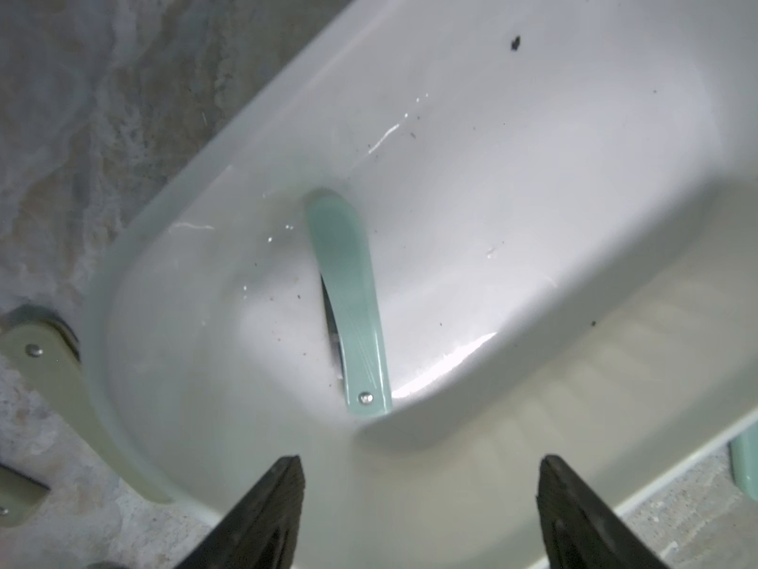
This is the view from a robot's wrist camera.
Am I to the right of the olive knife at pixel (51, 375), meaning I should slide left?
Yes
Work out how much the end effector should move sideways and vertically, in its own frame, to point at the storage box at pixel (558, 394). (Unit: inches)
It's 2.9 in right and 1.3 in down in the gripper's frame.
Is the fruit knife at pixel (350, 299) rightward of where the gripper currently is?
No
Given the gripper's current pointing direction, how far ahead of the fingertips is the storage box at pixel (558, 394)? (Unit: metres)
Approx. 0.065 m.
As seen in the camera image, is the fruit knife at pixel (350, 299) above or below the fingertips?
The fruit knife at pixel (350, 299) appears above the fingertips in the camera image.
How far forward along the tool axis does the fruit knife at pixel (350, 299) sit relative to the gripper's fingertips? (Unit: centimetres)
About 5.1 cm, forward only.
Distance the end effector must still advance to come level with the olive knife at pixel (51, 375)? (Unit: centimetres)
Close to 5.0 cm.
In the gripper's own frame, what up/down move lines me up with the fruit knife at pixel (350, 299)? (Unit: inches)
In gripper coordinates, the vertical correction needed to align with the fruit knife at pixel (350, 299) is 1.1 in up.
